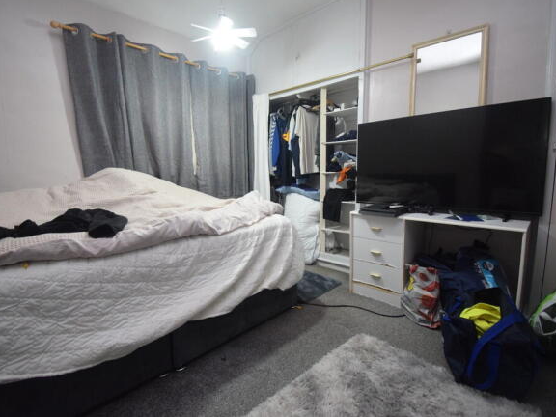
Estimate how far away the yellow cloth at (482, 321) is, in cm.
142.6
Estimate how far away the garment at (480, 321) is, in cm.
142.6
